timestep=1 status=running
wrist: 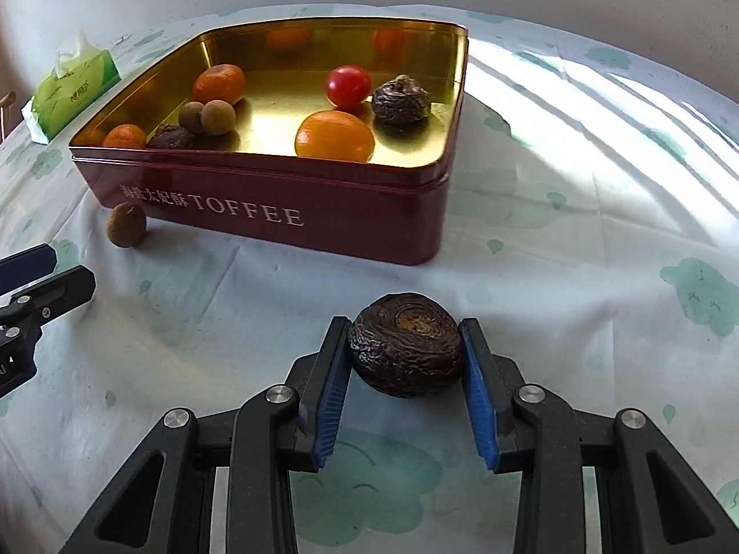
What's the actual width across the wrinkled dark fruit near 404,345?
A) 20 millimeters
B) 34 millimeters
B) 34 millimeters

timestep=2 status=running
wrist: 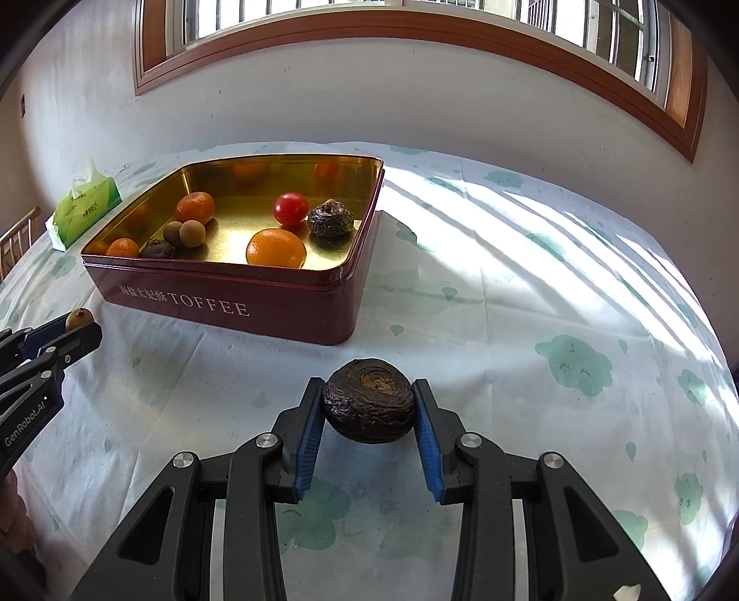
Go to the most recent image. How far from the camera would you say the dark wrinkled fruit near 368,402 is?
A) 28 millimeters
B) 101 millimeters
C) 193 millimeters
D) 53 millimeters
B) 101 millimeters

